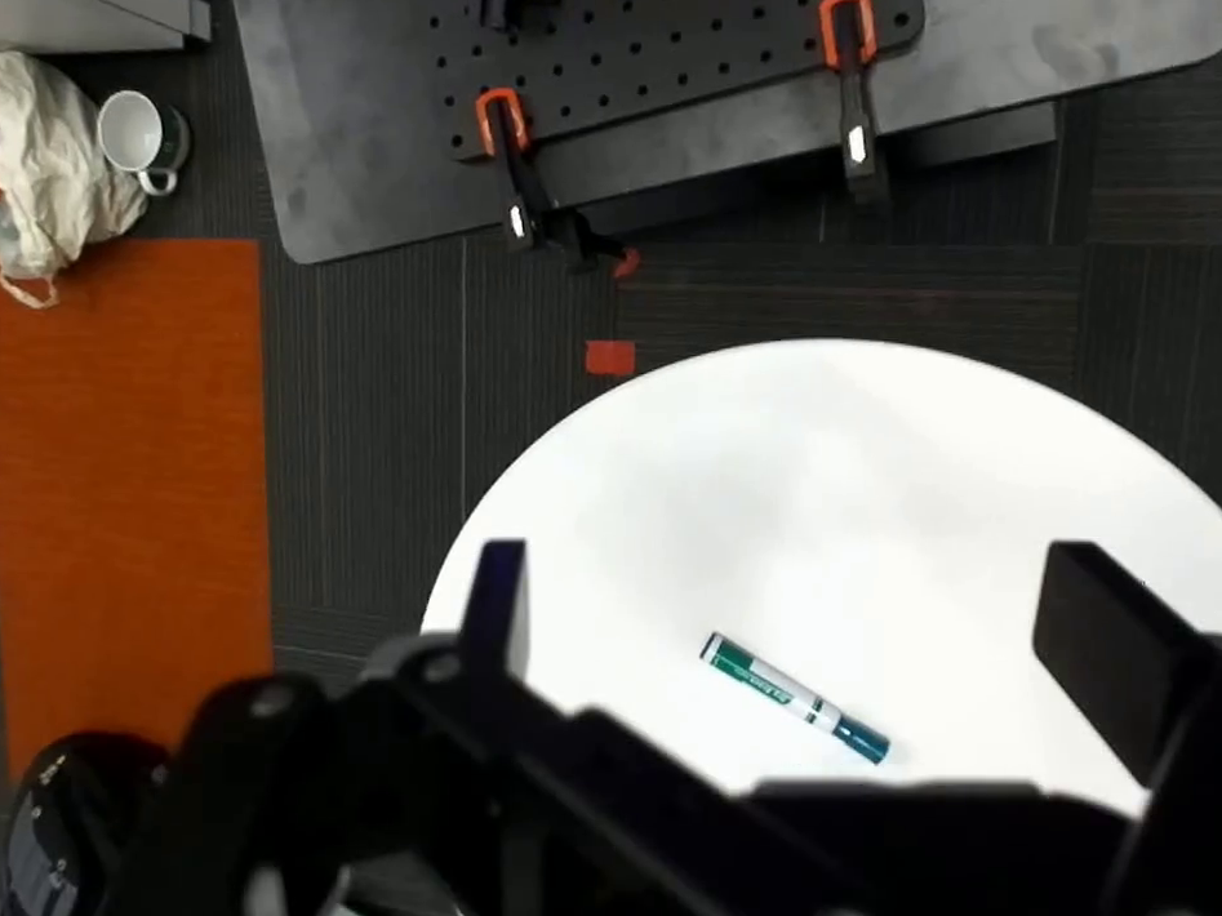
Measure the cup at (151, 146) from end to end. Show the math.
Physical size: about 13.3 cm
Edge pixels: (97, 122), (183, 161)
Size in pixels = sqrt((183 - 97)^2 + (161 - 122)^2) = 94 px
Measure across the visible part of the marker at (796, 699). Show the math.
Physical size: about 13.6 cm
Edge pixels: (706, 644), (886, 755)
Size in pixels = sqrt((886 - 706)^2 + (755 - 644)^2) = 211 px
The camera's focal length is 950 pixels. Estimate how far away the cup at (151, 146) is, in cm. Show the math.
Depth = focal length * physical size / size in pixels = 950 * 13.3 / 94 = 134.4 cm
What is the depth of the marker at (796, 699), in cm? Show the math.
Depth = focal length * physical size / size in pixels = 950 * 13.6 / 211 = 61.2 cm
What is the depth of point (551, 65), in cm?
63.0
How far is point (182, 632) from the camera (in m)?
1.564
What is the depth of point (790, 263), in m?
1.231
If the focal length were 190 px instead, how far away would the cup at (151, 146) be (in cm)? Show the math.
Depth = focal length * physical size / size in pixels = 190 * 13.3 / 94 = 26.9 cm
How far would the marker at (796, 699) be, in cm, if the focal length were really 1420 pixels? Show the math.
Depth = focal length * physical size / size in pixels = 1420 * 13.6 / 211 = 91.5 cm
